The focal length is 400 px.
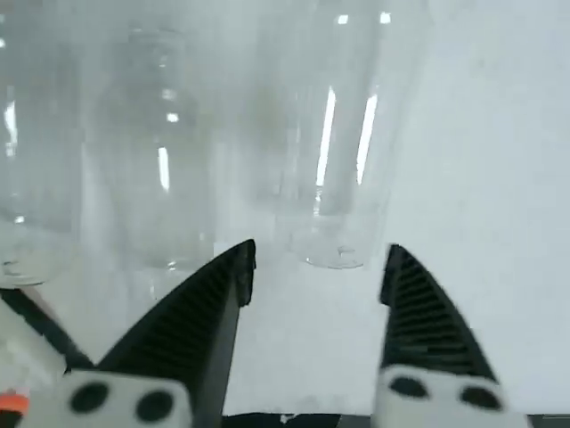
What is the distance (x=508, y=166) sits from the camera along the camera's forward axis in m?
0.19

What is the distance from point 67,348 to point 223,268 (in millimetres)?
140

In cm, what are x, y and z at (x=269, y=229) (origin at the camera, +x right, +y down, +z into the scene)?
(-1.1, 0.7, 19.2)

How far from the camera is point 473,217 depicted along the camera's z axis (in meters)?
0.20

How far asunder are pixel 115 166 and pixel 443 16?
14.9 centimetres

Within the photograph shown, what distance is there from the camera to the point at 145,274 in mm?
195

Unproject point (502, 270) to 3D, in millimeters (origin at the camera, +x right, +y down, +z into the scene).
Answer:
(110, 30, 212)

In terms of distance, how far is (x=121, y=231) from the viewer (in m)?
0.19

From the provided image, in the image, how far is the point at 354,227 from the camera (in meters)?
0.19

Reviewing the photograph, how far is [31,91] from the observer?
0.16 meters

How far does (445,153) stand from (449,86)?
3.0cm

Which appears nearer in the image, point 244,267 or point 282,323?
point 244,267

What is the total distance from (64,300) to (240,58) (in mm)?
145

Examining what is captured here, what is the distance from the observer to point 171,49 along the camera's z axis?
15.6 centimetres

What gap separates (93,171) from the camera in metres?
0.17

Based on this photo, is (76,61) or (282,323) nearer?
(76,61)

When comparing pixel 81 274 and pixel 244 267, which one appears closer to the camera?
pixel 244 267

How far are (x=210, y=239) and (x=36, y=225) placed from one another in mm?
76

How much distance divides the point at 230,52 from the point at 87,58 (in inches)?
2.13

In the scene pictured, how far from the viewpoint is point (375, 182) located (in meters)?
0.19

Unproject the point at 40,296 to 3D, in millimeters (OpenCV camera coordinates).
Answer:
(-123, 40, 197)
